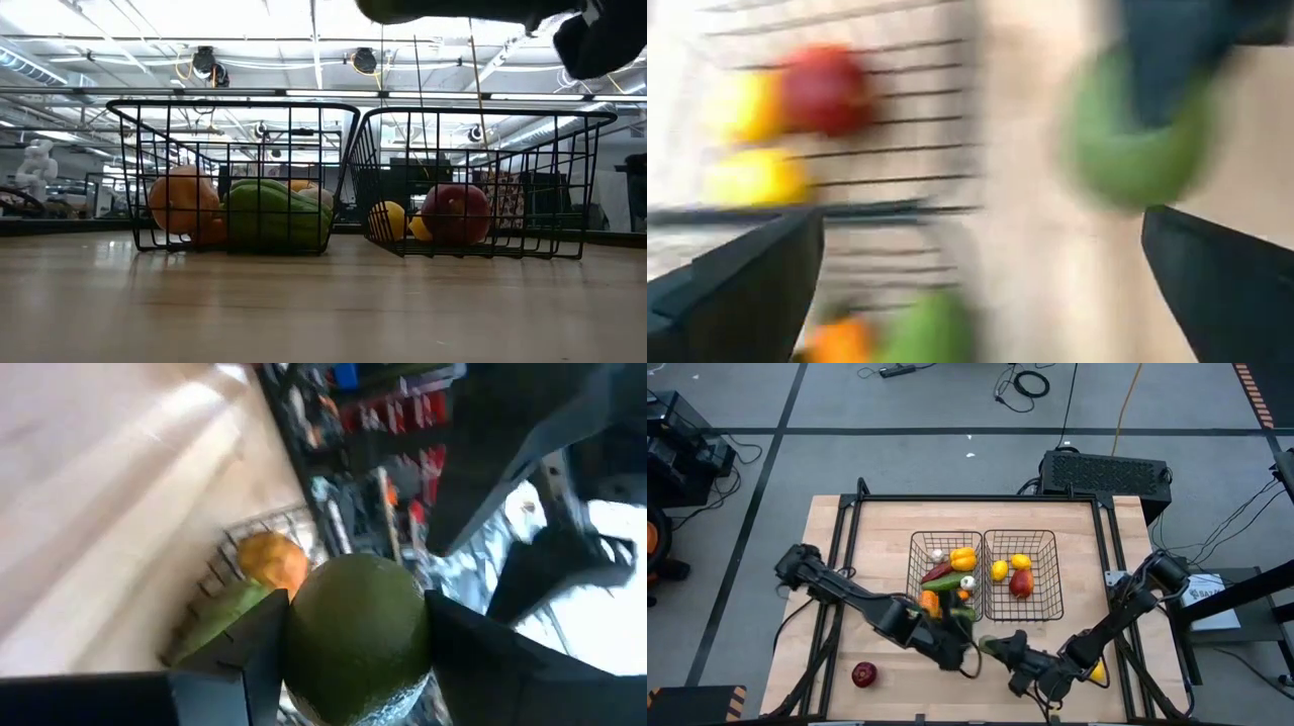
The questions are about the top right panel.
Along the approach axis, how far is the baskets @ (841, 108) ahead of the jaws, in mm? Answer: 234 mm
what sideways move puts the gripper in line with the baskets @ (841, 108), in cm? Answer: left: 8.6 cm
